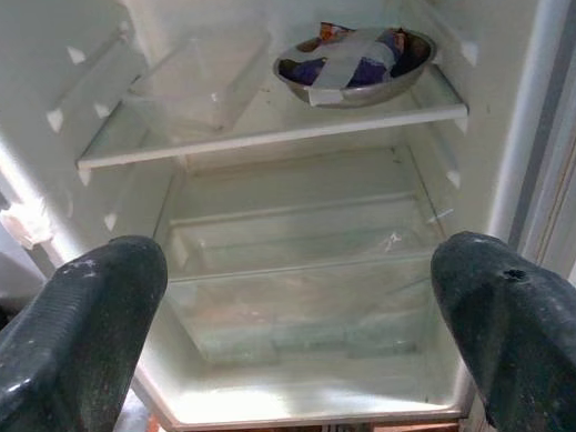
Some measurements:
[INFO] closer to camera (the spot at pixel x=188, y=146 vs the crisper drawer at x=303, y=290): spot at pixel x=188, y=146
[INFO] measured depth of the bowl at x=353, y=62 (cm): 44.3
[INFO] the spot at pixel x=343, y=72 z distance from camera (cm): 43.3
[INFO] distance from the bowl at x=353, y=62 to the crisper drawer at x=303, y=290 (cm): 28.0
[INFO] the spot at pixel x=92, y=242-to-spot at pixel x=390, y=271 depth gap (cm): 9.1
